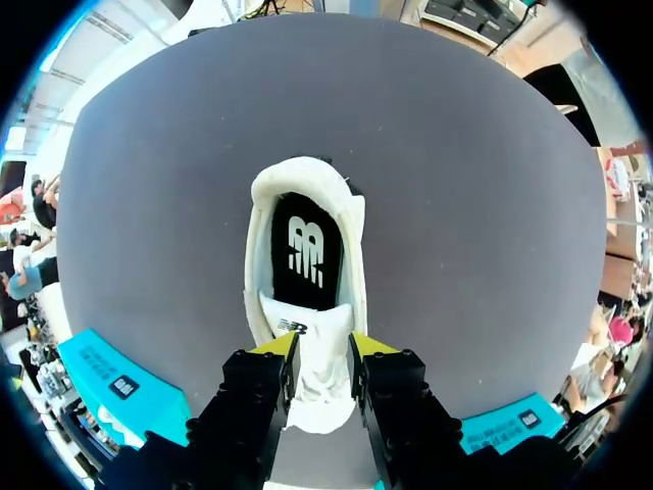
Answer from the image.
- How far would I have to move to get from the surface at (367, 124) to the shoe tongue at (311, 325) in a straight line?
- 20.3 centimetres
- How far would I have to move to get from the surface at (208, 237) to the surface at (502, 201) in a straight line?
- 36.2 centimetres
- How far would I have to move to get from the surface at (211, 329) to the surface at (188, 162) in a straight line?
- 21.3 centimetres
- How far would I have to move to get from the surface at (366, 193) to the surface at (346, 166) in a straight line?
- 3.4 centimetres
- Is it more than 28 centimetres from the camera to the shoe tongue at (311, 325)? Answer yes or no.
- No
